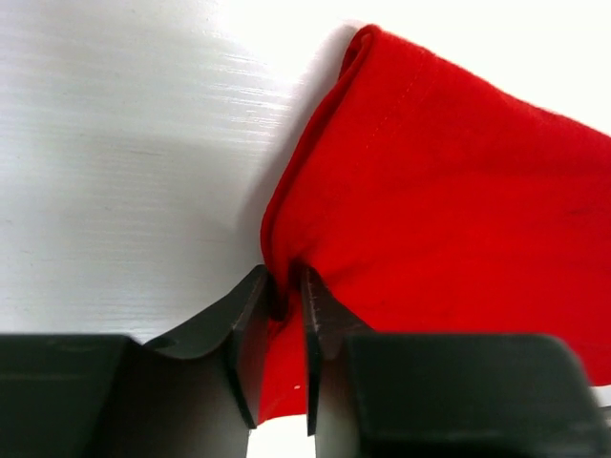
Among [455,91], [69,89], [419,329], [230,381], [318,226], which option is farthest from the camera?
[419,329]

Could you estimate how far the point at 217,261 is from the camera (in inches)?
5.75

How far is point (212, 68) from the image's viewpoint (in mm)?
103

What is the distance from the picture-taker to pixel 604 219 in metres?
0.179

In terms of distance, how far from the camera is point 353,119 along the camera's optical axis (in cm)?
11.9

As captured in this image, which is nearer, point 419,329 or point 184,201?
point 184,201

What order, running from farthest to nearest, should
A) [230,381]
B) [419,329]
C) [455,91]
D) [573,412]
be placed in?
[419,329] > [455,91] > [230,381] > [573,412]

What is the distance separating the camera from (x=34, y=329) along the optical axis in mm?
143

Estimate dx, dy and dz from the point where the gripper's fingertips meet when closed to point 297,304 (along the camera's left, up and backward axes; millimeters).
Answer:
(-5, -14, -10)

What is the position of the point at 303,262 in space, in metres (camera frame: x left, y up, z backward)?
(-0.002, -0.012, -0.147)

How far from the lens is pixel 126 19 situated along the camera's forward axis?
3.59 inches

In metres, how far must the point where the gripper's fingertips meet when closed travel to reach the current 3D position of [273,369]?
0.055

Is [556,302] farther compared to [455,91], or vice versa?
[556,302]

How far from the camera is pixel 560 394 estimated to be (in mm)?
31

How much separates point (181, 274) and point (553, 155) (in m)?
0.151

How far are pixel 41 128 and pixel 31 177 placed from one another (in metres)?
0.016

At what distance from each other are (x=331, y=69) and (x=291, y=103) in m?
0.016

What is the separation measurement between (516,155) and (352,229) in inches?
2.63

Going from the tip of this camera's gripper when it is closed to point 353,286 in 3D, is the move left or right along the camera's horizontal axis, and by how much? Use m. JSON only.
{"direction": "right", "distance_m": 0.029}

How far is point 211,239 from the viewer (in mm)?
139

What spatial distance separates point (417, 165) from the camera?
13.3 cm

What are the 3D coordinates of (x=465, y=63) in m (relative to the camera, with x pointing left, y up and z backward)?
(-0.055, 0.056, -0.122)

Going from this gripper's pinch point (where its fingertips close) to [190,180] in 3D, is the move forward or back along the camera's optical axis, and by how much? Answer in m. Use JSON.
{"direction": "back", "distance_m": 0.027}

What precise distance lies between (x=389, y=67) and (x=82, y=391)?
0.110 metres

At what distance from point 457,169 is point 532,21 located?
5.1 cm

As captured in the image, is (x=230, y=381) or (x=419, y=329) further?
(x=419, y=329)

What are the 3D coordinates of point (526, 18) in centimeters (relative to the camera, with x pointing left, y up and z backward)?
(-7.3, 6.8, -11.8)
